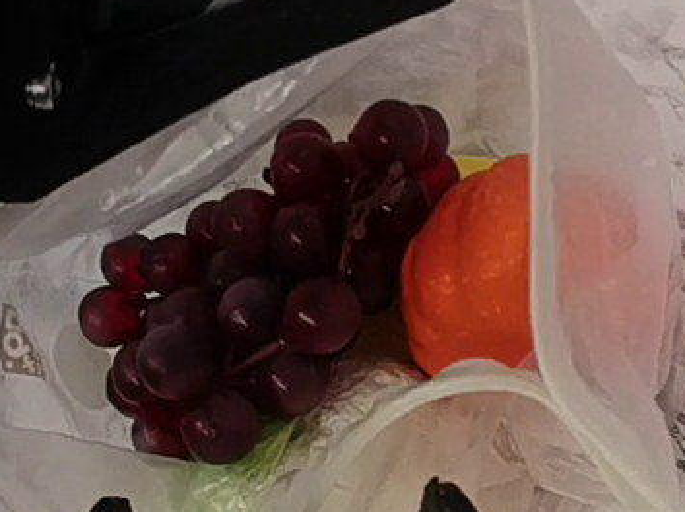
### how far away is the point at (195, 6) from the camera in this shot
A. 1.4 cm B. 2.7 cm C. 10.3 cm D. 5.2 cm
C

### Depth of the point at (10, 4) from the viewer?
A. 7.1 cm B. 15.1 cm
A

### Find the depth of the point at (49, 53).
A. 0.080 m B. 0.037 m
A

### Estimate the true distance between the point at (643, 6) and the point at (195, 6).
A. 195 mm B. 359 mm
B

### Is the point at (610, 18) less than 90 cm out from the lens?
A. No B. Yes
B

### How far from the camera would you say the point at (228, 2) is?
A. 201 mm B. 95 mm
B

